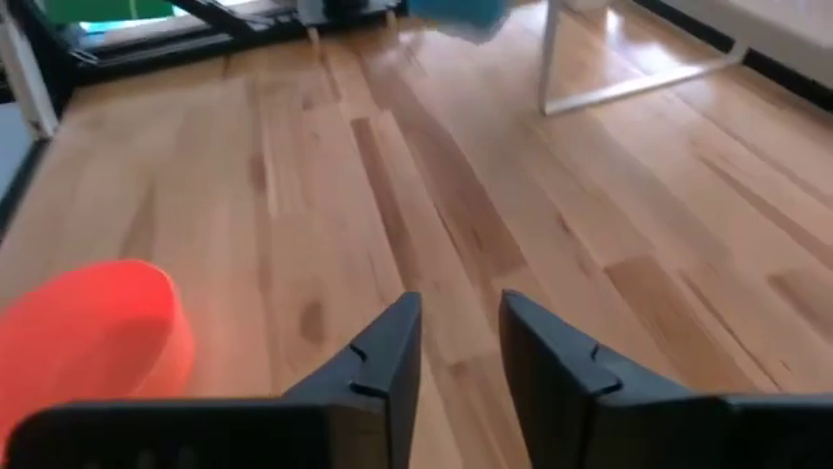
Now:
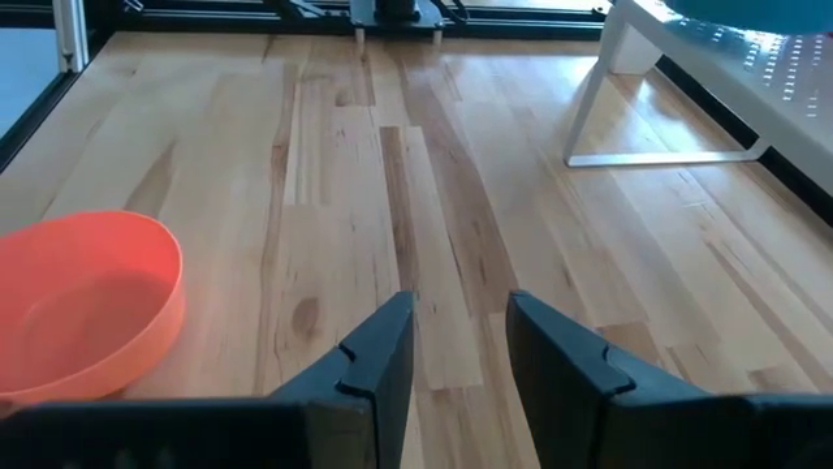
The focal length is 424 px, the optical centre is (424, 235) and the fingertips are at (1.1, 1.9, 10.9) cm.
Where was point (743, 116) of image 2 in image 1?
[714, 23]
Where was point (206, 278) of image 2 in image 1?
[208, 306]
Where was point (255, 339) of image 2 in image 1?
[267, 355]
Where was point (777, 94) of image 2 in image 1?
out of view
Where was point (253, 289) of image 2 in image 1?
[255, 307]
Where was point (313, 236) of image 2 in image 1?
[304, 242]
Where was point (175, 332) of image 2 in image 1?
[187, 364]
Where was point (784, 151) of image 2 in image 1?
[761, 48]
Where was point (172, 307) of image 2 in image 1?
[177, 342]
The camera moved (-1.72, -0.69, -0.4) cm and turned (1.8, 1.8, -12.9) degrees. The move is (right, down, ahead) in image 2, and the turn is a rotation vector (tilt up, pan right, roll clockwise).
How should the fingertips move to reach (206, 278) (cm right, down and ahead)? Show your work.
Match in image 1: (208, 306)
Lens distortion: small
Without the rotation = (208, 306) rotated by (-1.8, -1.8, 12.9) degrees = (178, 268)
Parallax in x = 178 - 206 = -28 px
Pixels from centre = 178 - 424 = -246 px
Depth = (focal length · move right - pixels from centre · move ahead) / parallax = (424 · (-1.72) - (-246) · (-0.4)) / (-28) = (-729.28 - 98.4) / (-28) = -827.68 / (-28) = 29.6 cm
Right of the camera = (x - centre x) · depth / focal length = (206 - 424) · 29.6 / 424 = -15.2 cm
Down from the camera = (y - centre y) · depth / focal length = (278 - 235) · 29.6 / 424 = 3.0 cm
From the fingertips = (right, down, depth) - fingertips = (-15.2, 3.0, 29.6) - (1.1, 1.9, 10.9) = (-16.3, 1.1, 18.7) cm
Would the fingertips close on that exact spot? no
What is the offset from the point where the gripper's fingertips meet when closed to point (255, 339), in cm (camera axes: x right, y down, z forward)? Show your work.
Match in image 1: (267, 355)
Lens distortion: small
Without the rotation = (267, 355) rotated by (-1.8, -1.8, 12.9) degrees = (225, 331)
Parallax in x = 225 - 255 = -30 px
Pixels from centre = 225 - 424 = -199 px
Depth = (focal length · move right - pixels from centre · move ahead) / parallax = (424 · (-1.72) - (-199) · (-0.4)) / (-30) = (-729.28 - 79.6) / (-30) = -808.88 / (-30) = 27.0 cm
Right of the camera = (x - centre x) · depth / focal length = (255 - 424) · 27.0 / 424 = -10.8 cm
Down from the camera = (y - centre y) · depth / focal length = (339 - 235) · 27.0 / 424 = 6.6 cm
From the fingertips = (right, down, depth) - fingertips = (-10.8, 6.6, 27.0) - (1.1, 1.9, 10.9) = (-11.9, 4.7, 16.1) cm
Would the fingertips close on that exact spot? no
